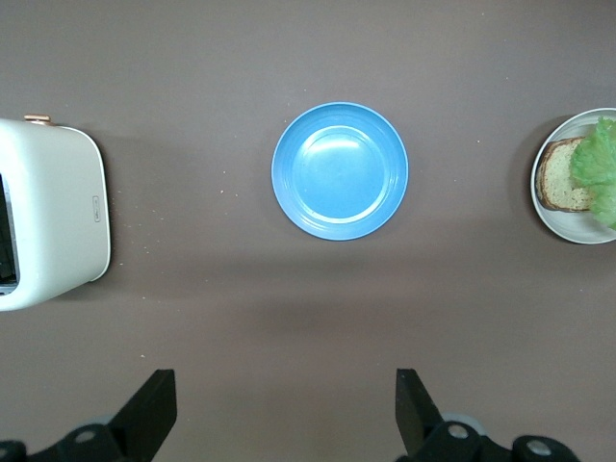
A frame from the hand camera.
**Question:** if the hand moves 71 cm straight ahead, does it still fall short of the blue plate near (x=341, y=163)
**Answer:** no

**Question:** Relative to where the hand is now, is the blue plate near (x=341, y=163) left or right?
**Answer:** Right, as far as I can tell.

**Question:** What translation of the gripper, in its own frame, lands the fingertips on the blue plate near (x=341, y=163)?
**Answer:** Move 5.5 cm right, 13.5 cm up and 40.8 cm forward.

